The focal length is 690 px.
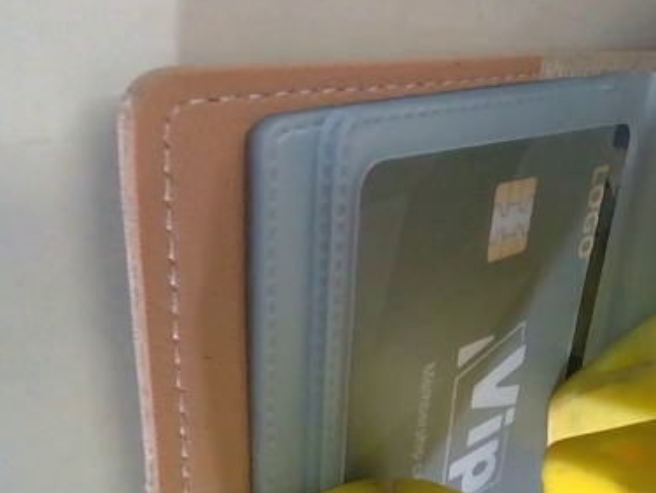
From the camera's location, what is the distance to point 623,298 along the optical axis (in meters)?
0.120

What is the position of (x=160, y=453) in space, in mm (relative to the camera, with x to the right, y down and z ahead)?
(-18, 23, 76)

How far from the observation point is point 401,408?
9.1cm

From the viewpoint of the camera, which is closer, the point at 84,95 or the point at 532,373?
the point at 84,95

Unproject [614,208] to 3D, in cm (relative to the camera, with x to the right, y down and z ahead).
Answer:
(4.7, -0.6, 10.9)

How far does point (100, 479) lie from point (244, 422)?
1.7 cm

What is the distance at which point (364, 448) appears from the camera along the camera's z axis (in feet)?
0.291

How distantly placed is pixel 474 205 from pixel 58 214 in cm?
4.9

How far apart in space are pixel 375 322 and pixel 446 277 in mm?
12

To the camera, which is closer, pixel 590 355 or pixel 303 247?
pixel 303 247

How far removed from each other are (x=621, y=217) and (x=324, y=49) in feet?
0.205

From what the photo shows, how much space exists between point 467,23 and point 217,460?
63 millimetres

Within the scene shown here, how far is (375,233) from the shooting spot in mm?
79

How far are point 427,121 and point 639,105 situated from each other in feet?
0.154

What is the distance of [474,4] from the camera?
88mm

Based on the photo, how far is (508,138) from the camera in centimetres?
8.8

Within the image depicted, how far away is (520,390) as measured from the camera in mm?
108

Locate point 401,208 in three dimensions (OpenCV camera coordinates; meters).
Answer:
(0.009, -0.004, 0.080)

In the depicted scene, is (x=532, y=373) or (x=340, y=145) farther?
(x=532, y=373)

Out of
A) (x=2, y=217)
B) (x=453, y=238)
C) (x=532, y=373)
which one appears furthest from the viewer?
(x=532, y=373)

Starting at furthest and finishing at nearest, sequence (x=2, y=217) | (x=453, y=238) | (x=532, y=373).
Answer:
(x=532, y=373) > (x=453, y=238) > (x=2, y=217)

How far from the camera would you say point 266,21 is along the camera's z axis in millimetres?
73

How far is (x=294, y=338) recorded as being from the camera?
0.255 feet
